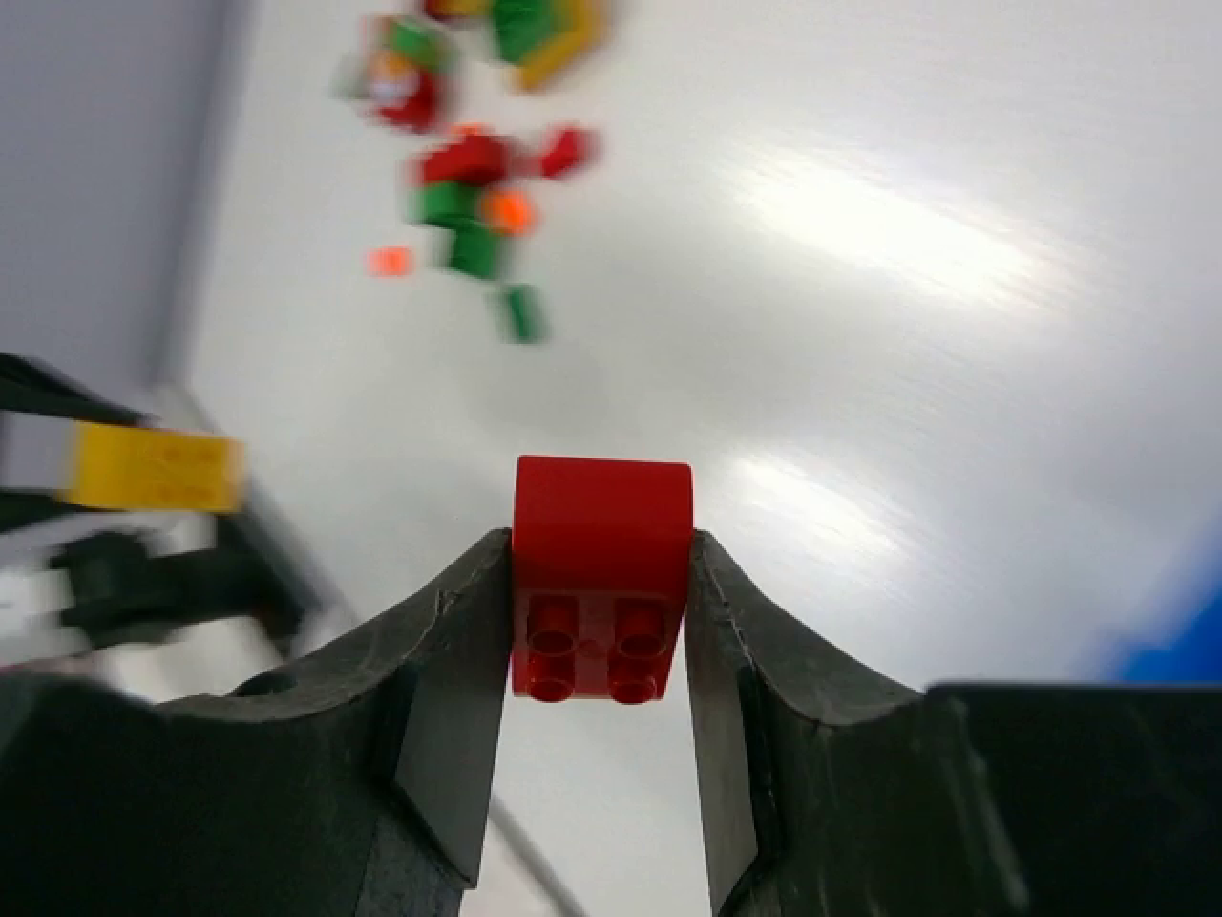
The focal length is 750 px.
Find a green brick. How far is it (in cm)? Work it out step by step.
Pixel: (443, 201)
Edges: (419, 204), (476, 204)
Span in pixels = 476 - 419 = 57 px
Real span ≈ 3.4 cm
Depth = focal length × real span / span in pixels = 750 × 3.4 / 57 = 44.7 cm
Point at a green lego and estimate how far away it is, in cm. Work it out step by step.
Pixel: (516, 37)
Edges: (495, 31), (558, 31)
Span in pixels = 558 - 495 = 63 px
Real span ≈ 3.3 cm
Depth = focal length × real span / span in pixels = 750 × 3.3 / 63 = 39.3 cm
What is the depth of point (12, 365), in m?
0.319
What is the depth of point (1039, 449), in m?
0.270
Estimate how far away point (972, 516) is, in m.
0.285
